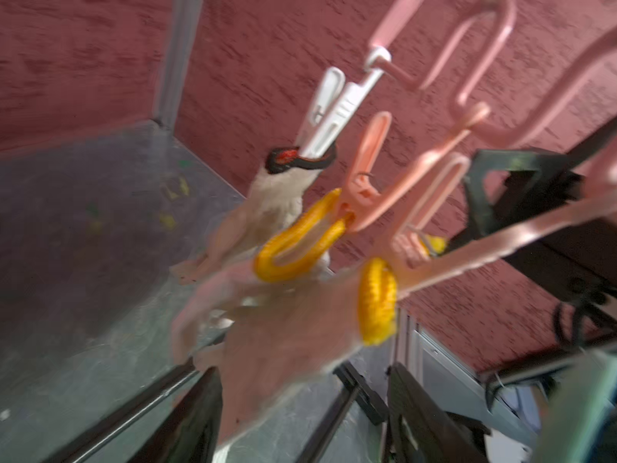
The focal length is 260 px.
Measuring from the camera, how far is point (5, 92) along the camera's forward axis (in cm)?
34.7

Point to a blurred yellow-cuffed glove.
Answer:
(289, 332)

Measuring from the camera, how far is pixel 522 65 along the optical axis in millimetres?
385

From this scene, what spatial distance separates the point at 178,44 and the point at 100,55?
157 millimetres

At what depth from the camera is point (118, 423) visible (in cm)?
27.5

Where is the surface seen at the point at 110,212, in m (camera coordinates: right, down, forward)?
(-0.318, -0.030, 0.413)

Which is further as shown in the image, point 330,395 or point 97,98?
point 97,98

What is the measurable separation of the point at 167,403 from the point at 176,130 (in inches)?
22.83

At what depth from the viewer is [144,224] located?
43.3 centimetres

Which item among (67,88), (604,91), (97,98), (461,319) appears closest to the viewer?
(604,91)

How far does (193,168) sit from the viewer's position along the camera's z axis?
0.57 metres

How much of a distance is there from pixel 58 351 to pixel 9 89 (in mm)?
341

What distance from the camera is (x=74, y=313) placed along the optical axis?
315 mm

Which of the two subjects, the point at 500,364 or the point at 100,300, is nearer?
the point at 100,300

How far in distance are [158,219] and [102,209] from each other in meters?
0.08

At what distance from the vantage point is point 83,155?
0.44 m

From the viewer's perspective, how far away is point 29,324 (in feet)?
0.94

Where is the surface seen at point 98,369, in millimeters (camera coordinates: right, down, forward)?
(-243, 149, 298)
